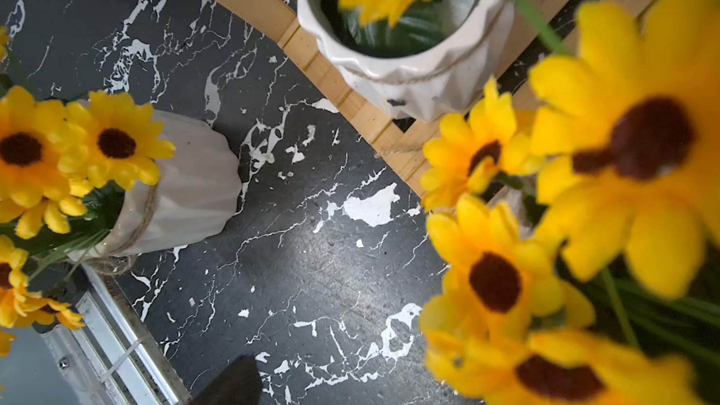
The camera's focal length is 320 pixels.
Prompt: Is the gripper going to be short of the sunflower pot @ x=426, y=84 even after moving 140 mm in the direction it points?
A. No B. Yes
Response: A.

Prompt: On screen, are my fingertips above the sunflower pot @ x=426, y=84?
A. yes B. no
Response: B.

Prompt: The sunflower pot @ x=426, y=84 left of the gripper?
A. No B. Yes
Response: A.

